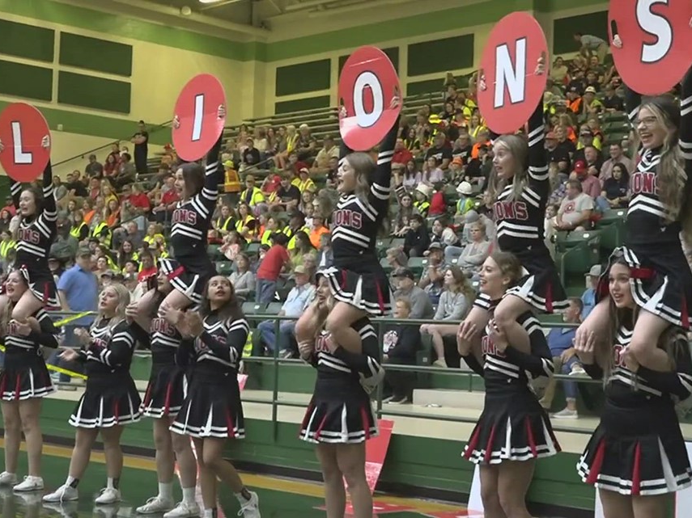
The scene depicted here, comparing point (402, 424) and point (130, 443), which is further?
point (130, 443)

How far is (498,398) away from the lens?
4.73 metres

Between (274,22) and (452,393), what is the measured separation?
1852 cm

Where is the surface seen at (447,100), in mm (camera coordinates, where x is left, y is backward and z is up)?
(-1663, -17527, 2587)

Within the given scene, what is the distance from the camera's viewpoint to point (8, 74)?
22.2 meters

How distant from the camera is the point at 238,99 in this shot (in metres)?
25.6

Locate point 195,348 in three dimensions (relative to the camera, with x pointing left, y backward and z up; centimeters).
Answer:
(85, -609, -51)

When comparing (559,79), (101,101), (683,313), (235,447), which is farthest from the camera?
(101,101)

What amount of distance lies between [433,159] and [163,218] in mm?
4402

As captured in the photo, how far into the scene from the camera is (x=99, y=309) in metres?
7.08

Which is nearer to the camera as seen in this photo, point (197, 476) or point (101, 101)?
point (197, 476)

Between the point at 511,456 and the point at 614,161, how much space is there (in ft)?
23.7

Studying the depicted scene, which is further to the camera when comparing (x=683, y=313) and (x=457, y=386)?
(x=457, y=386)

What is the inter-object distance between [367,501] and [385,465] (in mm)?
2240

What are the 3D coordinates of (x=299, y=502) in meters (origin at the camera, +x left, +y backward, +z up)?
(0.29, -6.89, -1.56)

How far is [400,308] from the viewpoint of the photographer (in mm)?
9163

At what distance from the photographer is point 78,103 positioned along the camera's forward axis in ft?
76.3

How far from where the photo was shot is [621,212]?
415 inches

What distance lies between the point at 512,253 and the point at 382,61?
1.30 meters

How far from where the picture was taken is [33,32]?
2259 centimetres

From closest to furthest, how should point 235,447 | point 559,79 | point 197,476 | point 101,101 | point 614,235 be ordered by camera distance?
point 197,476 < point 235,447 < point 614,235 < point 559,79 < point 101,101

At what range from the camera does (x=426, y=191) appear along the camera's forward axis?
13.4 meters

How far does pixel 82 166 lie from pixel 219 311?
17.8m
